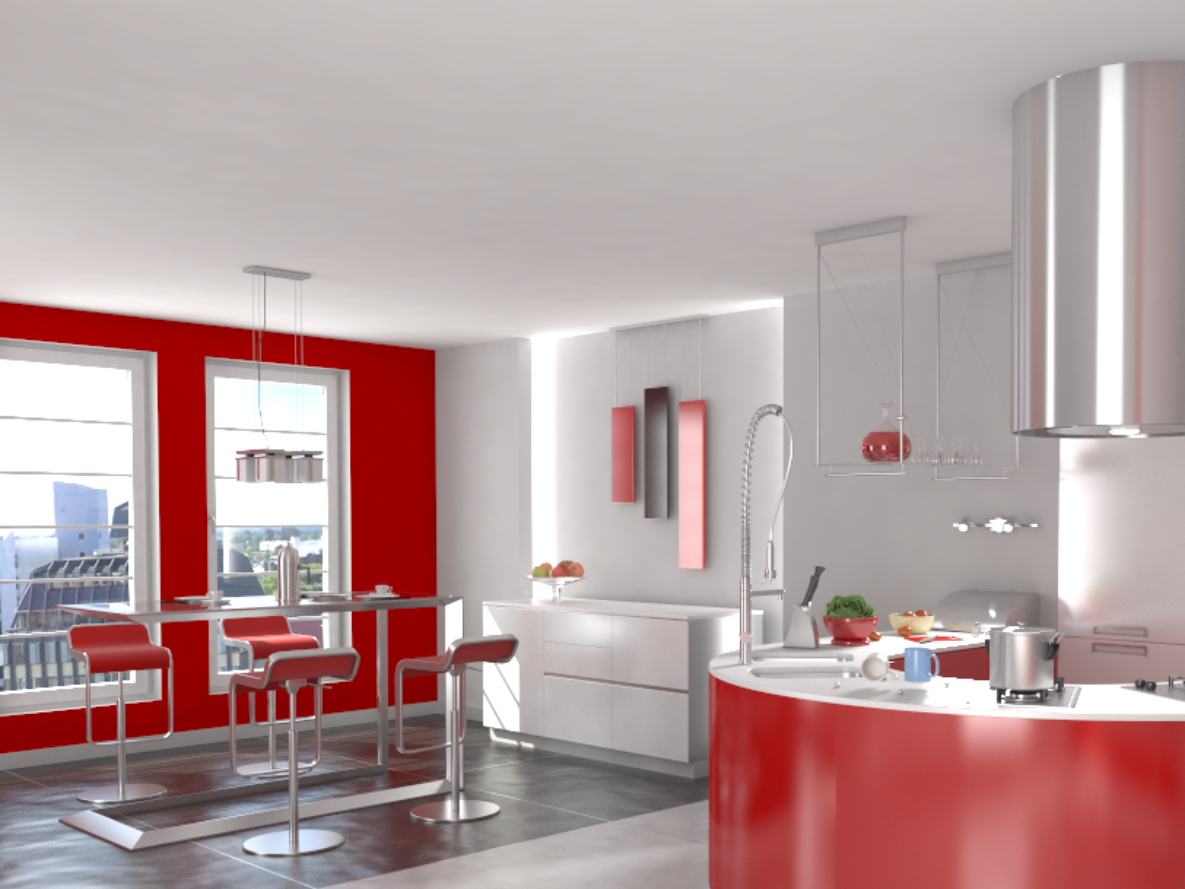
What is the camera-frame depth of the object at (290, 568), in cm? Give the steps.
Edges: (291, 538), (295, 604)
Actual span parallel to the image plane ≈ 32.4 cm
Span in pixels = √((295 - 291)² + (604 - 538)²) = 66 px
Focal length ≈ 1290 px
Depth = focal length · actual span / span in pixels = 1290 · 32.4 / 66 = 633.3 cm
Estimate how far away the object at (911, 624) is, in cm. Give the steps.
Edges: (891, 625), (934, 620)
Actual span parallel to the image plane ≈ 19.3 cm
Span in pixels = √((934 - 891)² + (625 - 620)²) = 43 px
Depth = focal length · actual span / span in pixels = 1290 · 19.3 / 43 = 579.0 cm
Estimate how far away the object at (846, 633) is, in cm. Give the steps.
Edges: (822, 619), (877, 620)
Actual span parallel to the image plane ≈ 22.9 cm
Span in pixels = √((877 - 822)² + (620 - 619)²) = 55 px
Depth = focal length · actual span / span in pixels = 1290 · 22.9 / 55 = 537.1 cm
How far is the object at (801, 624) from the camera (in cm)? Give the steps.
Edges: (800, 605), (800, 648)
Actual span parallel to the image plane ≈ 17.4 cm
Span in pixels = 648 - 605 = 43 px
Depth = focal length · actual span / span in pixels = 1290 · 17.4 / 43 = 522.0 cm
